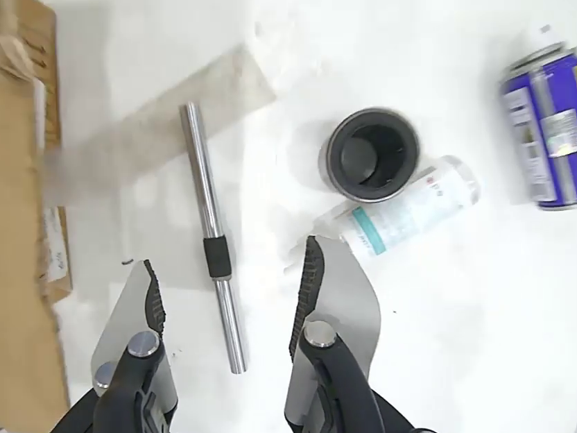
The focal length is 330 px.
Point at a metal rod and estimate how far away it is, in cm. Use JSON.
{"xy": [210, 219], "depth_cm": 27.9}
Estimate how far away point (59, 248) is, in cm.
29.9
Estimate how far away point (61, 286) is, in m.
0.306
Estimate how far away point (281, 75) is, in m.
0.252
